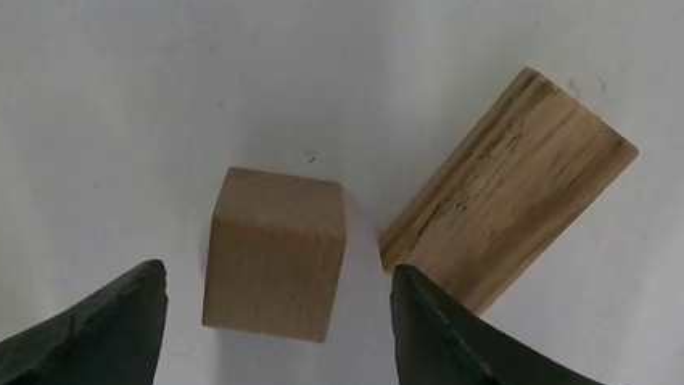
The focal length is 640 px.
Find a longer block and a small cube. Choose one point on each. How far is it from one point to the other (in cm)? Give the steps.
Longer block: pixel (506, 189), depth ≈ 14.8 cm
Small cube: pixel (276, 253), depth ≈ 13.9 cm
Difference across the image ≈ 5.5 cm
Depth difference = 14.8 − 13.9 = 0.9 cm
Straight-line distance = √(difference across the image² + depth difference²) = √(5.5² + 0.9²) = 5.6 cm
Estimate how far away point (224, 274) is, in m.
0.141
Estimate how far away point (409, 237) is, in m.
0.155
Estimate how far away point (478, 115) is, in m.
0.155
